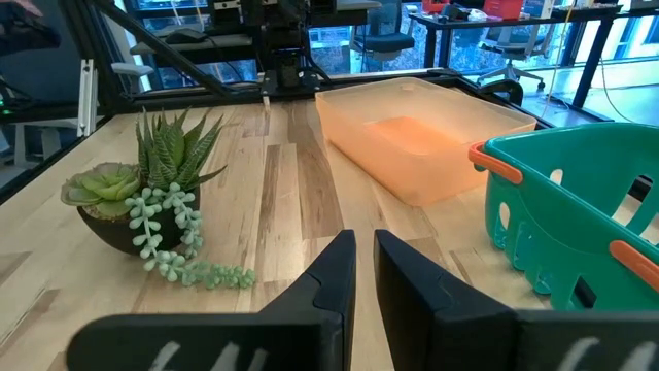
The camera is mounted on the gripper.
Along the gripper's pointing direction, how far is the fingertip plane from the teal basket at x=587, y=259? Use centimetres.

6.6

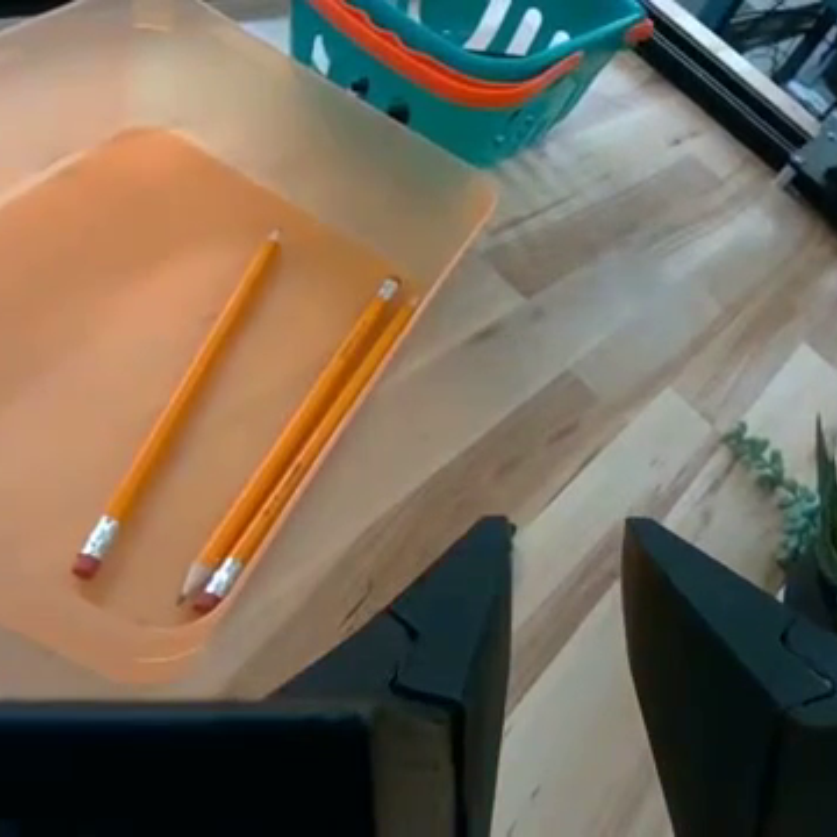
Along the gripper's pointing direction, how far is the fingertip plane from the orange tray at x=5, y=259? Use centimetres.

20.3

